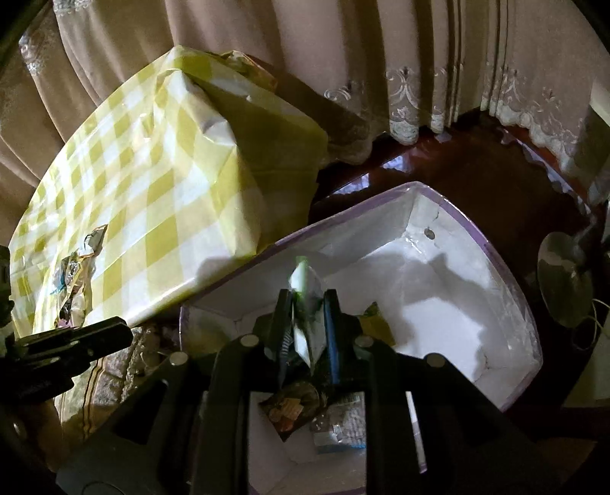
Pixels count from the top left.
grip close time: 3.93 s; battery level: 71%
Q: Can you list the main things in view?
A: Checked cover, box, wrappers, curtains, black gripper
Q: Under 0.1 meters from the camera, the packets at column 305, row 415?
A: No.
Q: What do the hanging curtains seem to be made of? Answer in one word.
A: Fabric
Q: closest to cam between the white box at column 458, row 316 and pixel column 454, row 62? Tell me briefly.
A: It's the white box at column 458, row 316.
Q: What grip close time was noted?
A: 3.93 s
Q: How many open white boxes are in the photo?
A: There is one open white box.
Q: Find the depth of pixel column 278, row 402. Round it. Tell me briefly.
A: Maybe 0.23 meters.
Q: Give me the range from the camera to the blurred green-and-white packet at column 305, row 301. Round it. Tell me briefly.
A: Approximately 0.11 meters.
